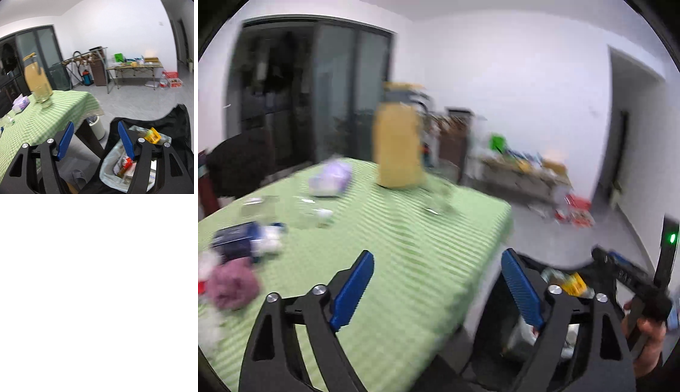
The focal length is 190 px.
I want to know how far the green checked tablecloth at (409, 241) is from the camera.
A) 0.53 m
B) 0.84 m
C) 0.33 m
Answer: C
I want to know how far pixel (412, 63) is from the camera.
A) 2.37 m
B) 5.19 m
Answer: A
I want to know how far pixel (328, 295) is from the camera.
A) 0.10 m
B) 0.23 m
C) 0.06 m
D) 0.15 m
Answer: C
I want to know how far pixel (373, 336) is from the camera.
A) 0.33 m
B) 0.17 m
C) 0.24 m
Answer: B
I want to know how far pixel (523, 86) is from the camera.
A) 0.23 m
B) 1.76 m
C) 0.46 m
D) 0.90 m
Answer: B
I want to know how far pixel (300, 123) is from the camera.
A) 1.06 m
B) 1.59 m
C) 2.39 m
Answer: C
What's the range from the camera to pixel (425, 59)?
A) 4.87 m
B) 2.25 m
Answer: B
